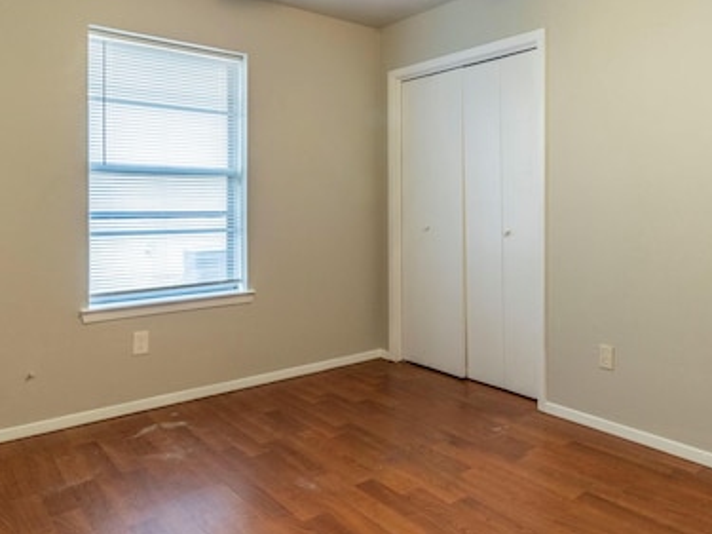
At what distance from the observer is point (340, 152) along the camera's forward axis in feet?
12.8

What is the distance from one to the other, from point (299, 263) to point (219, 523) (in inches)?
74.8

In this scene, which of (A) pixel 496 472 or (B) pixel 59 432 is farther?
(B) pixel 59 432

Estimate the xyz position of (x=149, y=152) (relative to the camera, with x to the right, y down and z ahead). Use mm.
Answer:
(-1154, -651, 3194)

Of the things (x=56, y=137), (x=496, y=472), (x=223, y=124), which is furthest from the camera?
(x=223, y=124)

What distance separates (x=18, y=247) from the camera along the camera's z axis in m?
2.84

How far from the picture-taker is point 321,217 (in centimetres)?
385

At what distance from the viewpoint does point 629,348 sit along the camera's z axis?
8.81 ft

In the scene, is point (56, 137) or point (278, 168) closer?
point (56, 137)

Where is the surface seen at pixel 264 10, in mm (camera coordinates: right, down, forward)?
(-568, -1621, 3449)

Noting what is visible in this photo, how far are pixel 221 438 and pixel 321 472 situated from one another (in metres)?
0.65

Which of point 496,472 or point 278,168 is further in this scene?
point 278,168

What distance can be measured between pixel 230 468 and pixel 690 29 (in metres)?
2.80

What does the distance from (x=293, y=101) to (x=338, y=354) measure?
1.76m

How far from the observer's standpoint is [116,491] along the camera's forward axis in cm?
239

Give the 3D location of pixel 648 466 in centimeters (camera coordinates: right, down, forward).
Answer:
(128, 86, 243)

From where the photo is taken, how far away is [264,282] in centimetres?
365

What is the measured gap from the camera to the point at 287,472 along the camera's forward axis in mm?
2496

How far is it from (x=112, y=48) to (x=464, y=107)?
6.76ft

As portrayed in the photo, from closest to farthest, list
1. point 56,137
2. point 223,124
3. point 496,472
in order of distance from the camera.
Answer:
point 496,472, point 56,137, point 223,124

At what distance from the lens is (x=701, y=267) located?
238 centimetres

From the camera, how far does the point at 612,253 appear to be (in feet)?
8.87

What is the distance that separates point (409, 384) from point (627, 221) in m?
1.69
